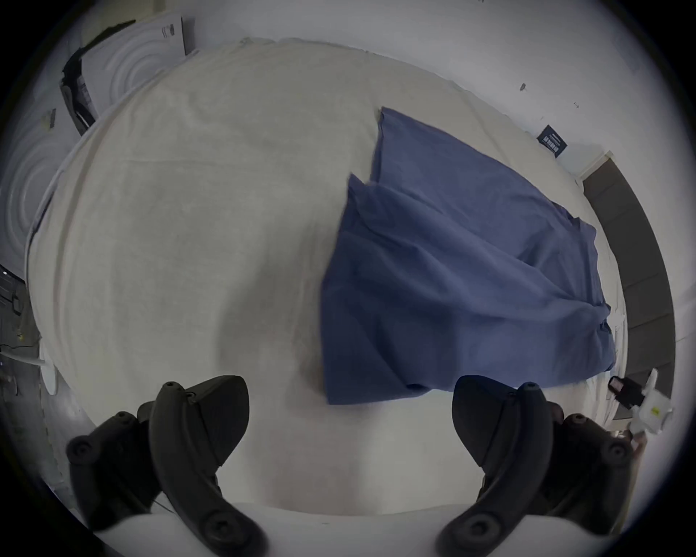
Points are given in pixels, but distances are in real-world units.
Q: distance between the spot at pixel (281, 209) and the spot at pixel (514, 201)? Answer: 27.8 cm
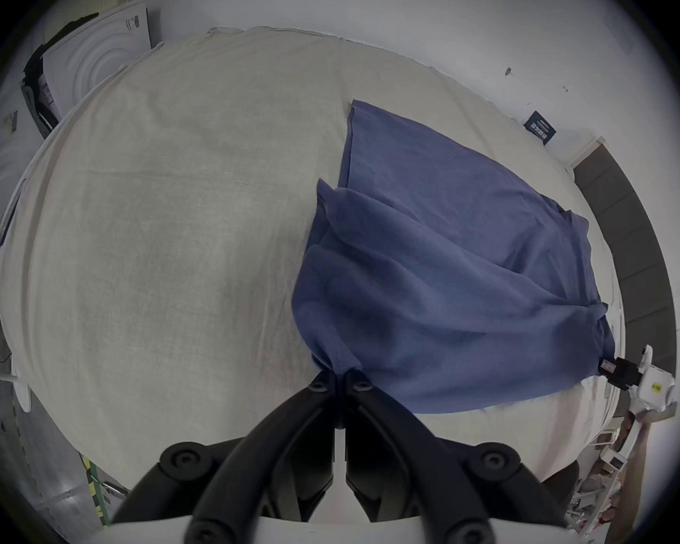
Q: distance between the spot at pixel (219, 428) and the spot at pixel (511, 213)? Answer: 37.5 cm
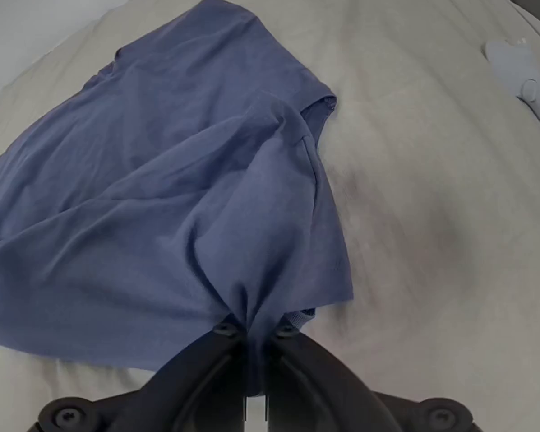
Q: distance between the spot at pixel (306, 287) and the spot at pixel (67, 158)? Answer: 27.3 cm
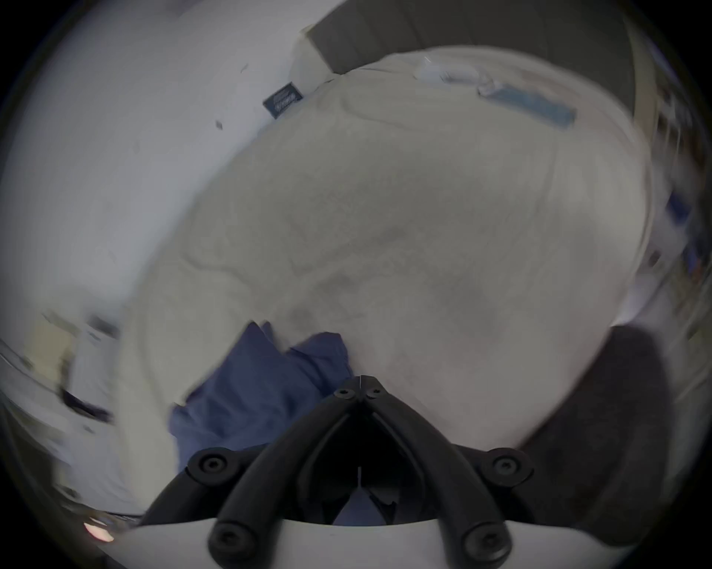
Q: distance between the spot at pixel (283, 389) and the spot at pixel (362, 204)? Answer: 18.7 cm
